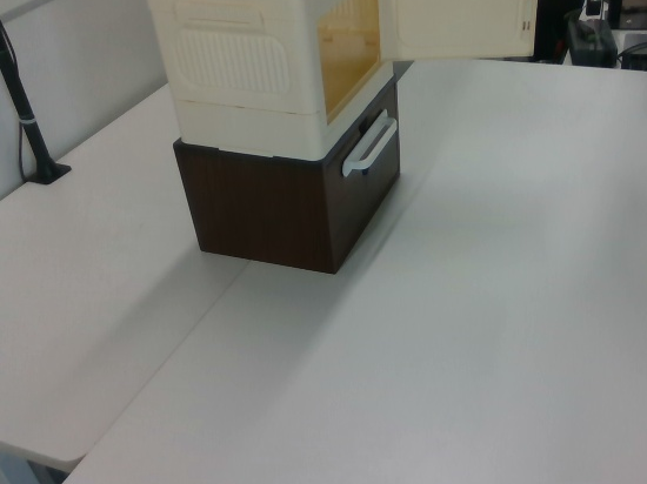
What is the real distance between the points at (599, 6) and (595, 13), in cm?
1.5
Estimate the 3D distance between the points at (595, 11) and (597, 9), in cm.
0.3
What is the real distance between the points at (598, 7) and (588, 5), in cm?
1.5
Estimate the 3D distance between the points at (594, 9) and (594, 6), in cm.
0.6
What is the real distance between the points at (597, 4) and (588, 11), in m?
0.02
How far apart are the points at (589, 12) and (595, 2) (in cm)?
1.7
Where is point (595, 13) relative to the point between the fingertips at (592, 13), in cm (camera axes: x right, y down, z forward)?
0.3, 0.3, -0.8
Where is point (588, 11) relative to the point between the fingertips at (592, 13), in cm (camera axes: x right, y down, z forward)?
-0.8, -0.1, -0.9
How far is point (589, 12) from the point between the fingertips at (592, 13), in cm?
1.6
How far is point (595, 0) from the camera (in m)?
1.13
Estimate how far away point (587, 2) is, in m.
1.14
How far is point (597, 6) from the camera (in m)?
1.13
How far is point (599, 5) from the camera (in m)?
1.13
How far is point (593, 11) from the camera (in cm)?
113.8
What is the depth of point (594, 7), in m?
1.14
